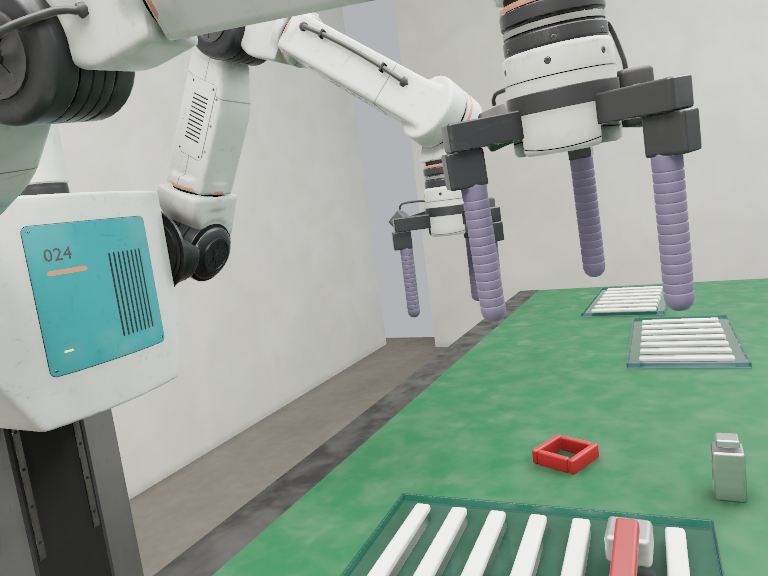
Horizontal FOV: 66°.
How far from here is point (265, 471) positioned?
2570mm

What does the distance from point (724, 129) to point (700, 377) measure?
296.0cm

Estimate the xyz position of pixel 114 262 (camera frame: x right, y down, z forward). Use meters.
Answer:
(-0.378, -0.036, 0.835)

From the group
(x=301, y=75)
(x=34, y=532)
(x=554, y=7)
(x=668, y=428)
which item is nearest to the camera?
(x=554, y=7)

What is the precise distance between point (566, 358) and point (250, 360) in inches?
92.59

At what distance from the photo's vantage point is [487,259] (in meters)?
0.391

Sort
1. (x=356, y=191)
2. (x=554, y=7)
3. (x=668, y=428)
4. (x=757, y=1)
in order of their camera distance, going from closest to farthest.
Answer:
(x=554, y=7) → (x=668, y=428) → (x=757, y=1) → (x=356, y=191)

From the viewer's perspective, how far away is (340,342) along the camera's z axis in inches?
158.29

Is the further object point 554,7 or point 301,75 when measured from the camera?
point 301,75

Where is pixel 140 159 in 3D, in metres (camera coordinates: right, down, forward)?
(-1.067, -0.563, 2.612)

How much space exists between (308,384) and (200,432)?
92.1cm

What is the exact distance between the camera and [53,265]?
759 mm

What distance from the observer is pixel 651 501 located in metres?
0.591

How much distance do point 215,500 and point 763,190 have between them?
3.219 m

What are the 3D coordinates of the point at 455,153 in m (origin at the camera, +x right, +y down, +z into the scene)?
(0.045, -0.085, 0.376)

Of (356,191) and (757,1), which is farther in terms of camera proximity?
(356,191)

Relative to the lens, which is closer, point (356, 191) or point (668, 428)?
point (668, 428)

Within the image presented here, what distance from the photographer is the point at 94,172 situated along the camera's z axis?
2.404 m

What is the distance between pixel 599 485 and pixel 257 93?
3.174m

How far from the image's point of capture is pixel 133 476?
249.2 cm

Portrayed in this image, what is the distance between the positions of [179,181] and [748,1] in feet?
11.232

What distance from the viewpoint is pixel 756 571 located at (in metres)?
0.472

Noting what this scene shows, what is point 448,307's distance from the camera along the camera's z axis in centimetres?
423.4
